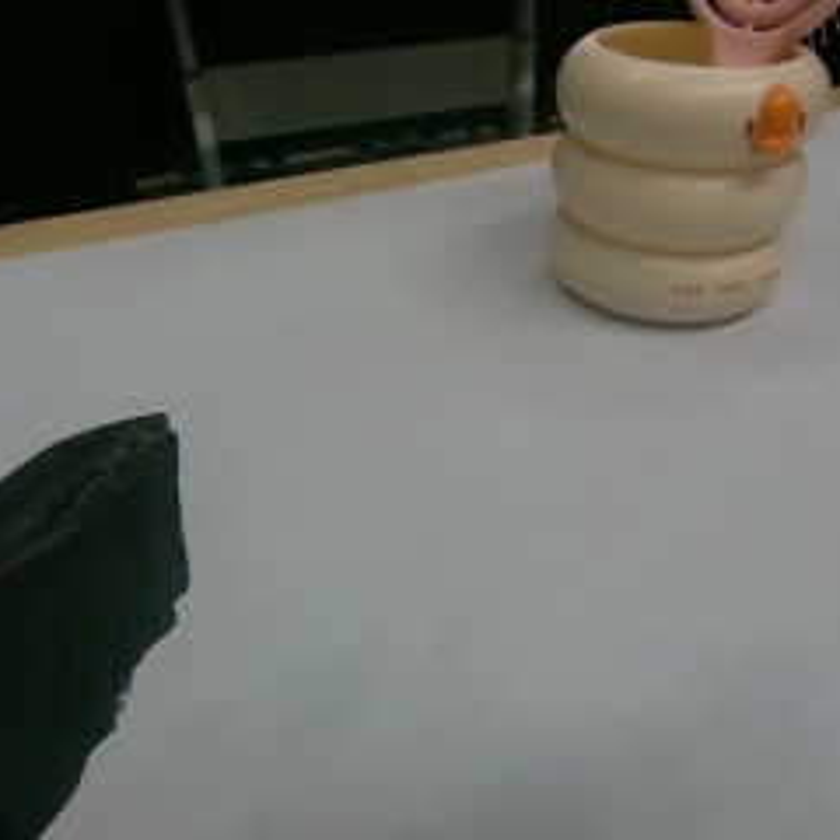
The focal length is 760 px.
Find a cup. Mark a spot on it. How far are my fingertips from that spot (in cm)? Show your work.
Where the fingertips would meet: at (551, 471), depth ≈ 11.4 cm
Cup: at (673, 166), depth ≈ 27.3 cm
Ahead = object depth - fingertip depth = 27.3 - 11.4 = 15.9 cm
Right of the fingertips ≈ 5.8 cm
Down from the fingertips ≈ -9.9 cm
Distance = √(ahead² + right² + down²) = √(15.9² + 5.8² + (-9.9)²) = 19.6 cm
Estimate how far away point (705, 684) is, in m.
0.184
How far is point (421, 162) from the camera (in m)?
0.503
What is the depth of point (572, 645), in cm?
19.2
